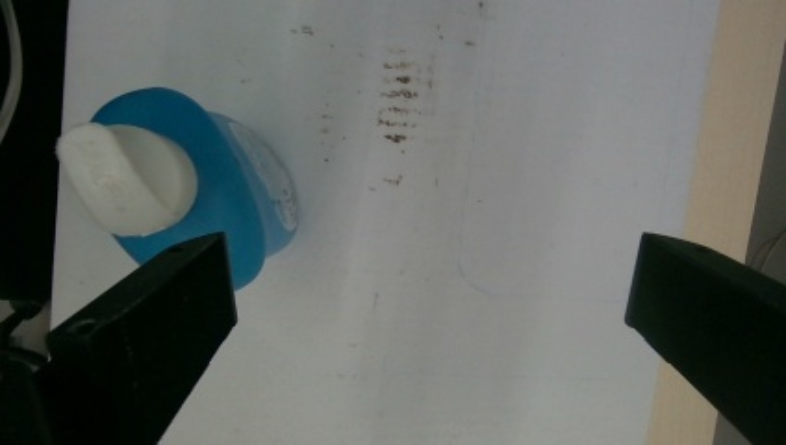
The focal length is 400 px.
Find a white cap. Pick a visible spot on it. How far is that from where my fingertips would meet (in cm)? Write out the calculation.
Where the fingertips would meet: pixel (424, 245), depth ≈ 11.2 cm
White cap: pixel (128, 171), depth ≈ 11.1 cm
Ahead = object depth - fingertip depth = 11.1 - 11.2 = -0.1 cm
Right of the fingertips ≈ -8.2 cm
Down from the fingertips ≈ -2.1 cm
Straight-line distance = sqrt(ahead^2 + right^2 + down^2) = sqrt((-0.1)^2 + (-8.2)^2 + (-2.1)^2) = 8.5 cm
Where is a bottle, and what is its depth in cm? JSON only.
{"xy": [178, 178], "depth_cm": 12.2}
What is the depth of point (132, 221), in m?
0.116
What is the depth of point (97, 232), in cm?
29.0
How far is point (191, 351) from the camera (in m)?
0.078
